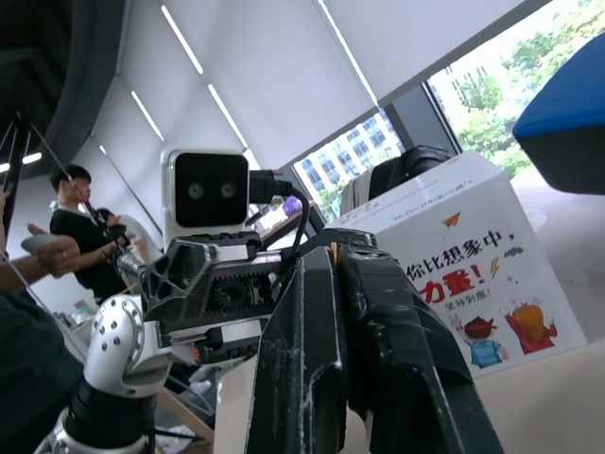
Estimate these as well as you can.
pixel <261, 180> observed depth: 21.7 cm
pixel <591, 257> observed depth: 33.7 cm
pixel <514, 279> observed depth: 25.7 cm
pixel <595, 335> observed depth: 26.3 cm
pixel <405, 220> observed depth: 27.4 cm
pixel <117, 362> observed depth: 25.4 cm
pixel <261, 180> ↔ pixel <514, 279> distance: 18.8 cm
pixel <597, 244> observed depth: 34.9 cm
